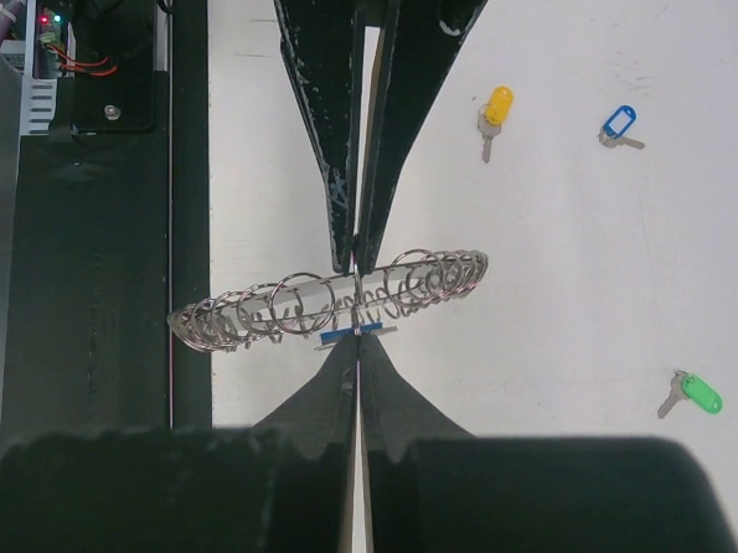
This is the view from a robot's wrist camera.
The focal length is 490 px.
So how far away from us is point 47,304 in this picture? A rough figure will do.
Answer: 40 centimeters
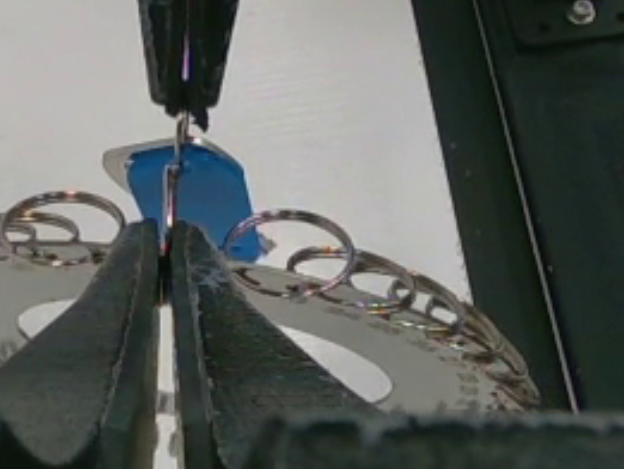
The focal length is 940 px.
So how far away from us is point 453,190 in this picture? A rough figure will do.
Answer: 49 centimeters
